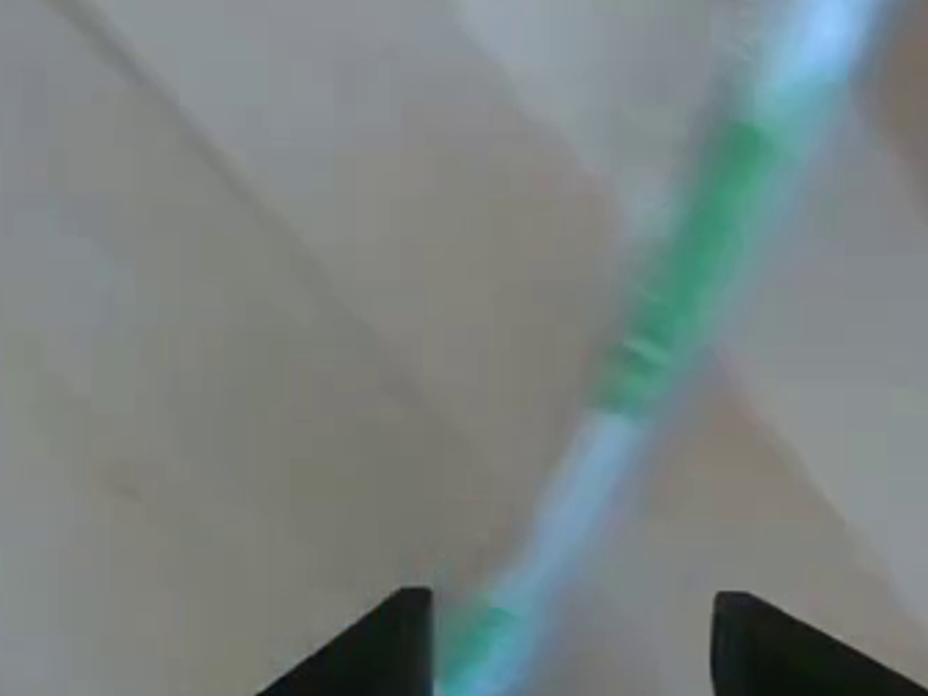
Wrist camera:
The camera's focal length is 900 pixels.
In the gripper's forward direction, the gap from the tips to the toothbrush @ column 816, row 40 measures 6.2 cm.
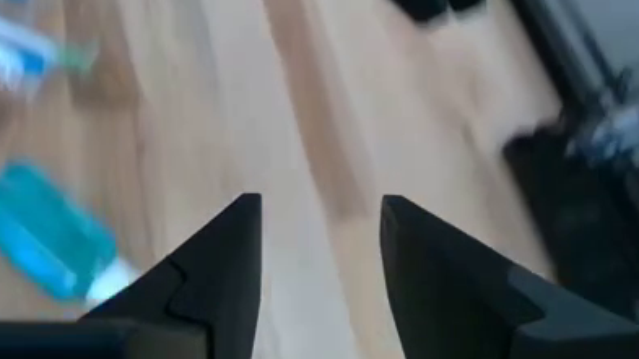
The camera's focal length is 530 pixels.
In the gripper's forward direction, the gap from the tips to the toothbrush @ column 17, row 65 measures 18.2 cm.
